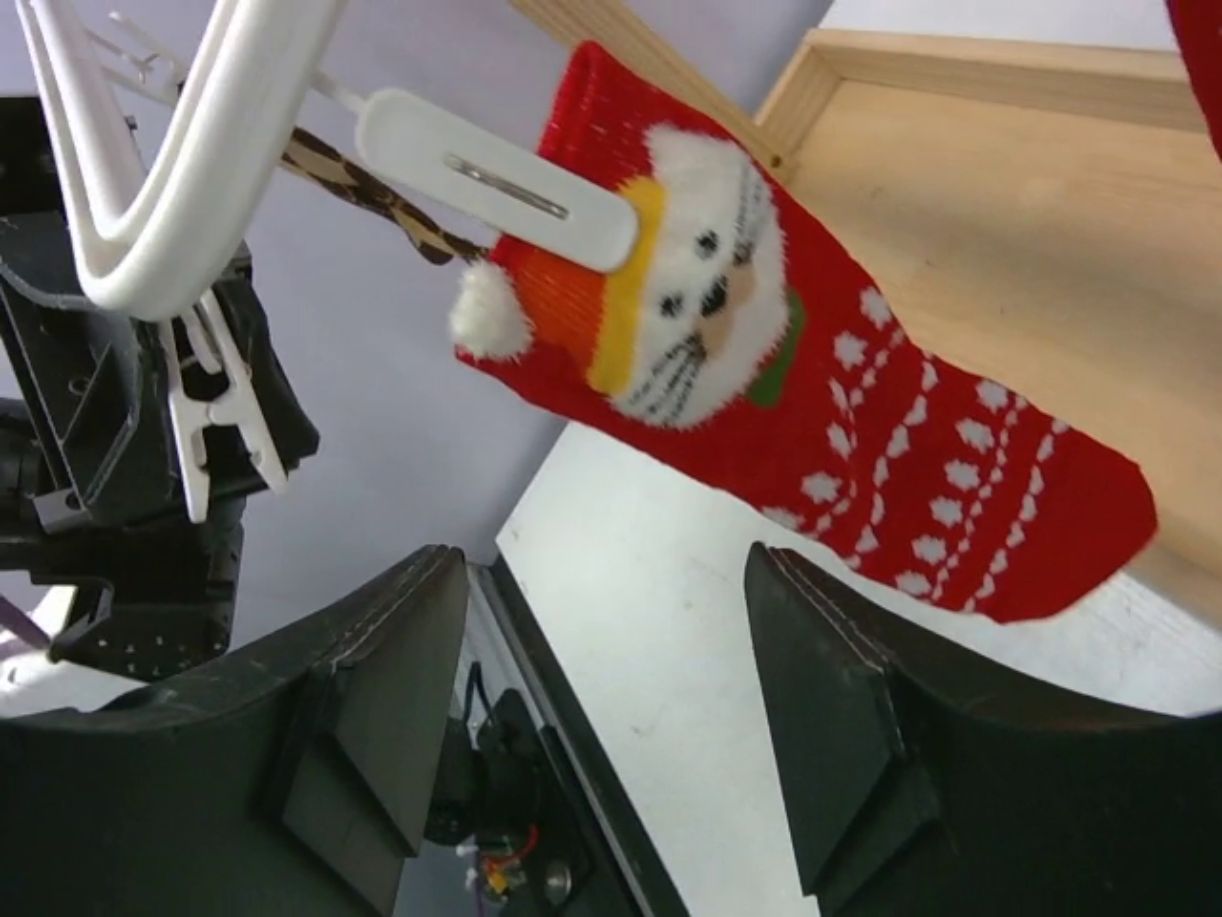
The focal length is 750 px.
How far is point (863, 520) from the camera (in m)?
0.225
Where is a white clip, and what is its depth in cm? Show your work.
Pixel: (235, 409)
Edge pixels: (171, 418), (253, 388)
Size in the image = sqrt((253 - 171)^2 + (418 - 388)^2) = 87 px
Real size ≈ 2.4 cm
Distance from the camera = focal length * real size / size in the image = 750 * 2.4 / 87 = 20.7 cm
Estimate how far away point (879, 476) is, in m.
0.223
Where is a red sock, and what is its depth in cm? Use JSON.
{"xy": [739, 352], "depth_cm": 17.5}
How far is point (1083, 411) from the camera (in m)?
0.414
